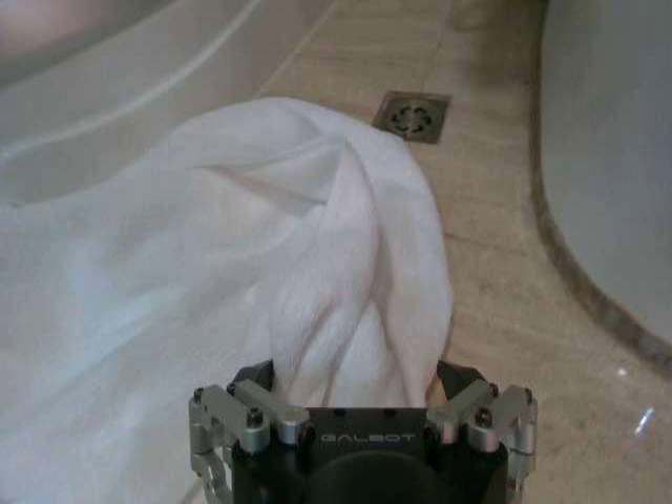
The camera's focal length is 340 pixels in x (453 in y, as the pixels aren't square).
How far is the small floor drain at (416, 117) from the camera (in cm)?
50.7
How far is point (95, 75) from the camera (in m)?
0.413
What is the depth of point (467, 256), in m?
0.360
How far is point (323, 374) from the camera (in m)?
0.212
